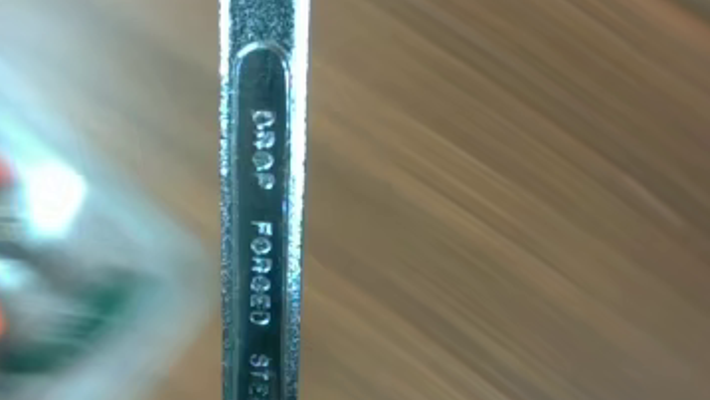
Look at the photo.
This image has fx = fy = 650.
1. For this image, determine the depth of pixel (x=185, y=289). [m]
I'd say 0.324 meters.
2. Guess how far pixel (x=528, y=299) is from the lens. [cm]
I'd say 34.5 centimeters.
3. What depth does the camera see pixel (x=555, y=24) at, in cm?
Roughly 38.1 centimeters.
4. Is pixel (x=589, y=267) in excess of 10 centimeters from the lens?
yes
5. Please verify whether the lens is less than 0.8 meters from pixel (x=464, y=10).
yes
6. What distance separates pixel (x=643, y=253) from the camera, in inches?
Estimated at 14.1 inches.
